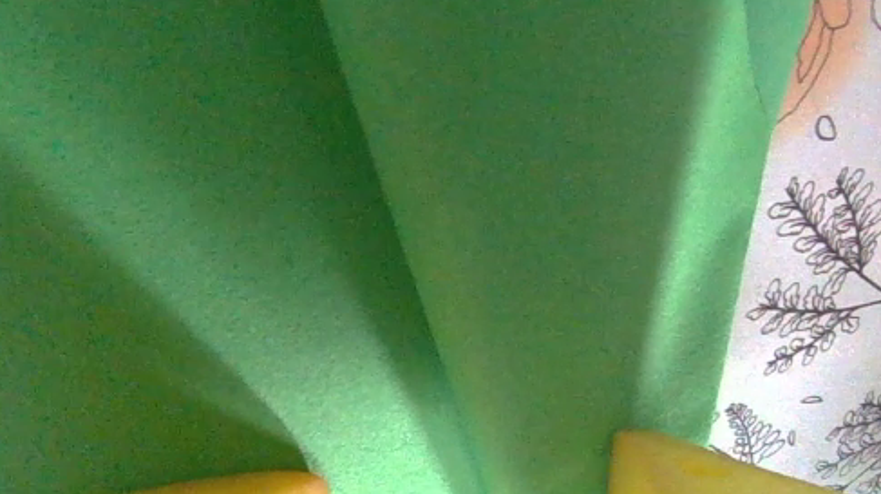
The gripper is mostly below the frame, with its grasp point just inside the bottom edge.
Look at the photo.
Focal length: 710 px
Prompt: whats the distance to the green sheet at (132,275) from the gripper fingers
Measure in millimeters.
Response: Something like 49 millimetres.

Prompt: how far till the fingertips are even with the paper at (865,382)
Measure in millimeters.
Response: Close to 13 millimetres.

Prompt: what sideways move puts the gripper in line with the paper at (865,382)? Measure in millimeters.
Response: My estimate is 62 millimetres right.

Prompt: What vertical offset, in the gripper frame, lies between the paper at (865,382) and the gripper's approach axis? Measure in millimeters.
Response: Moving 4 millimetres up aligns it.

